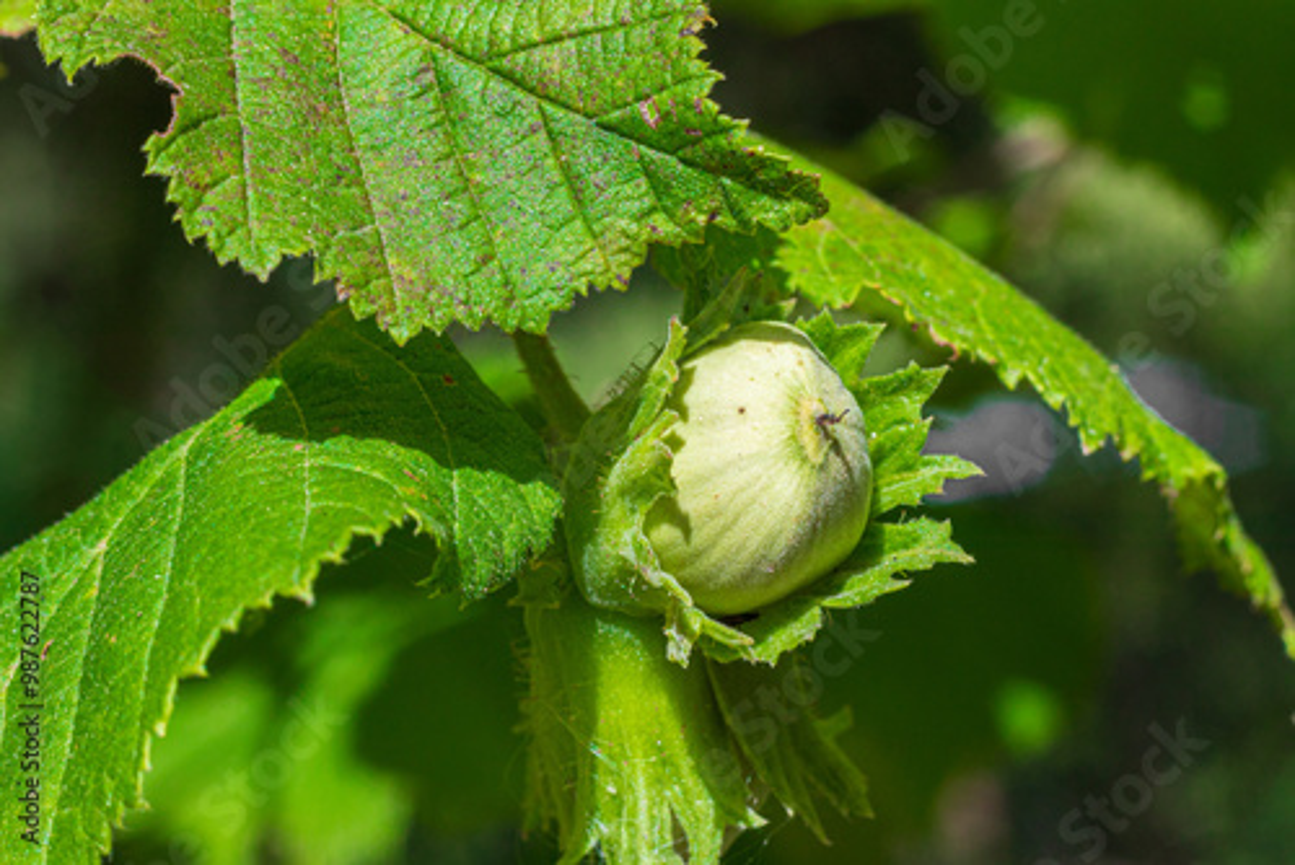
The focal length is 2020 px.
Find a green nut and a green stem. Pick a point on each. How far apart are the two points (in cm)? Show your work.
Green nut: at (760, 470), depth ≈ 10.7 cm
Green stem: at (552, 384), depth ≈ 11.9 cm
Gap in the image plane ≈ 1.2 cm
Depth gap = 11.9 - 10.7 = 1.2 cm
Distance = sqrt(gap in the image plane^2 + depth gap^2) = sqrt(1.2^2 + 1.2^2) = 1.7 cm
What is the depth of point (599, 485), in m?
0.110
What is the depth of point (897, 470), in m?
0.114
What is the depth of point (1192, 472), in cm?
13.9
